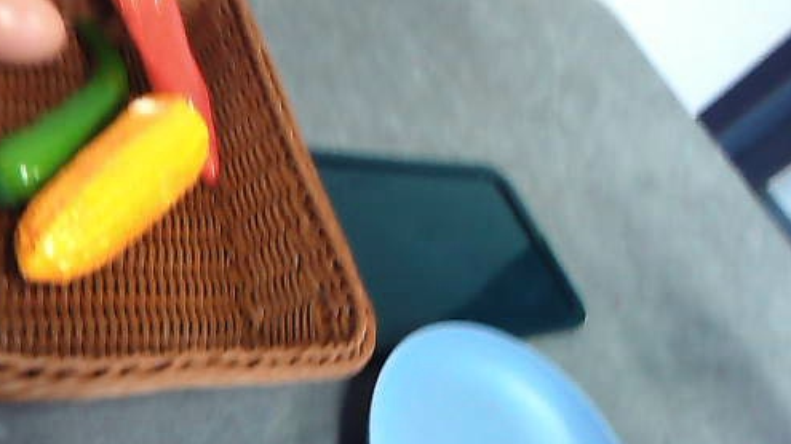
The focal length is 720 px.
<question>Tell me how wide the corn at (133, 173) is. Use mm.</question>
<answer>46mm wide.</answer>
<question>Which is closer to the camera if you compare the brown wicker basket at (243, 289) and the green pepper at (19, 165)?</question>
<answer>It looks like the green pepper is nearer.</answer>
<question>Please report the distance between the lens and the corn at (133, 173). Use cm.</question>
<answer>I'd say 33.9cm.</answer>
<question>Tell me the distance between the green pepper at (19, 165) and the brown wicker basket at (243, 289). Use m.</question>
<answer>~0.125m</answer>
